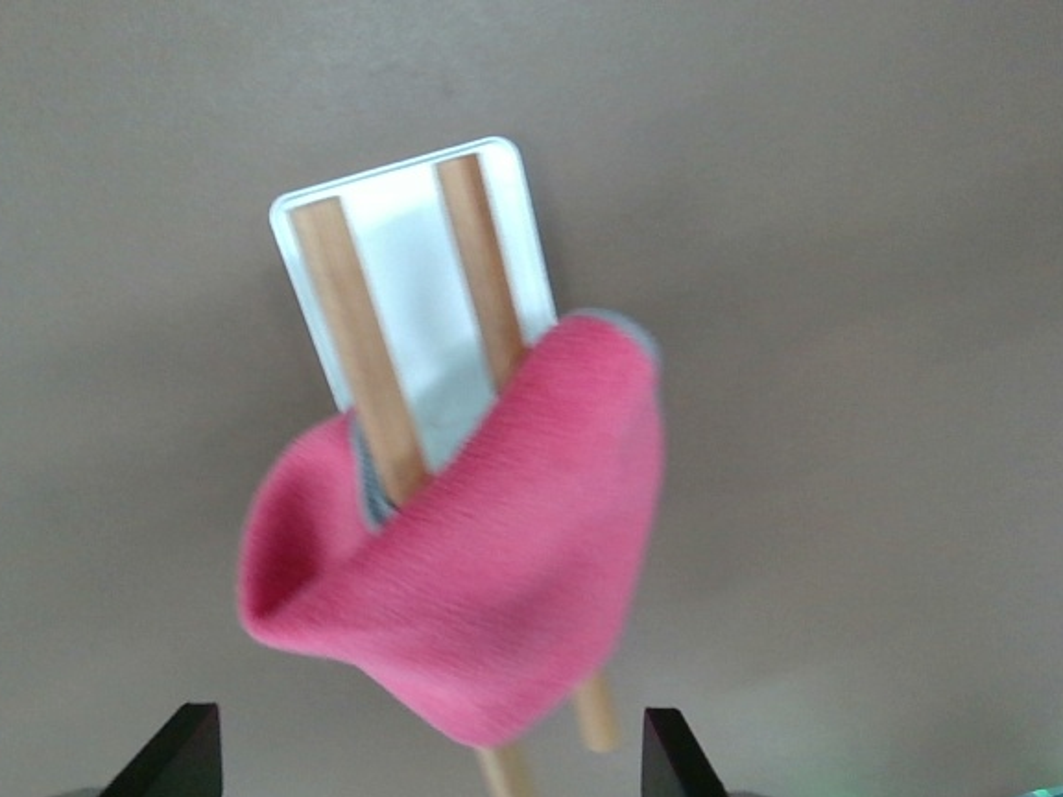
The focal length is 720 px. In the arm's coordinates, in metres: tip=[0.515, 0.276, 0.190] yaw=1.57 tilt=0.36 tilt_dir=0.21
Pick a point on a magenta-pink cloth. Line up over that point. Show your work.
Magenta-pink cloth: at (488, 594)
Spot straight below the gripper: (430, 590)
Offset right in the image ≈ 0.017 m
Offset up in the image ≈ -0.006 m
Image right, in the arm's axes = (cos(yaw), sin(yaw)) = (cos(1.57), sin(1.57)) = (0.001, 1.000)
Image up, in the arm's axes = (-sin(yaw), cos(yaw)) = (-1.000, 0.001)
Move = offset right · image right + offset up · image up = 0.017 · (0.001, 1.000) + (-0.006) · (-1.000, 0.001) = (0.006, 0.017) m
Target = tip + move = (0.515, 0.276) + (0.006, 0.017) = (0.521, 0.293) m
Length of the move = √(0.006² + 0.017²) = 0.018 m
Already lined up (within 0.02 m)? 0.018 < 0.02, so yes
